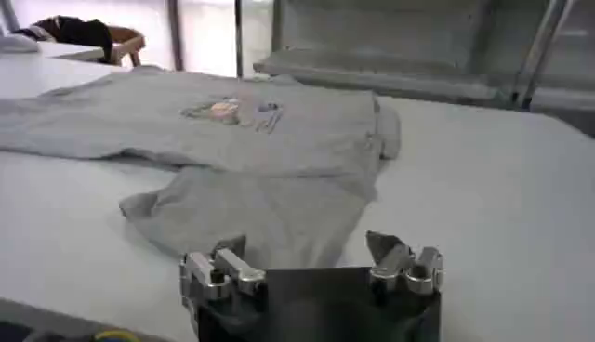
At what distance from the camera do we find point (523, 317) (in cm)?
19.6

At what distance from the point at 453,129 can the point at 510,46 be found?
0.882 m

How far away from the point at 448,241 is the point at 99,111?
49.7 centimetres

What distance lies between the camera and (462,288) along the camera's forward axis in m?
0.214

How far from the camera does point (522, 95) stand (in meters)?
0.979

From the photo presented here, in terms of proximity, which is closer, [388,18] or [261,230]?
[261,230]

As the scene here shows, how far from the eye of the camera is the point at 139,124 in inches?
16.77

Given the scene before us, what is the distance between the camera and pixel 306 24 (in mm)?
1446

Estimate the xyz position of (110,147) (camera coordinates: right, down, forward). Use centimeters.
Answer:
(-22.4, -3.5, 35.8)

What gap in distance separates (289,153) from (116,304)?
243 millimetres

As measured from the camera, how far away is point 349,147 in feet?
1.342

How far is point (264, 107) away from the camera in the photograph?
1.759 ft

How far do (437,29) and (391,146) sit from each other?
1203mm

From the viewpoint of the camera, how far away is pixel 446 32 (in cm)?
134.2

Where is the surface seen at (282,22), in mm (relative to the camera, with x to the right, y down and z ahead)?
(-90, -736, 1465)

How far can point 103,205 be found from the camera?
0.894 ft

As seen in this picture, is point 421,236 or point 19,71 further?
point 19,71

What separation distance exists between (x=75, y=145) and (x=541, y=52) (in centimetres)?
117.9

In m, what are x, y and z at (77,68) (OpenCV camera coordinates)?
(-0.511, -0.248, 0.697)

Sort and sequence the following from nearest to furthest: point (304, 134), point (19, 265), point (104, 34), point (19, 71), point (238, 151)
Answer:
point (19, 265) < point (238, 151) < point (304, 134) < point (19, 71) < point (104, 34)

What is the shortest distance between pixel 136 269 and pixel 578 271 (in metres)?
0.328

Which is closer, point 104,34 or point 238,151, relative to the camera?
point 238,151

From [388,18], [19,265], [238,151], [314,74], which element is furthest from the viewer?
[388,18]
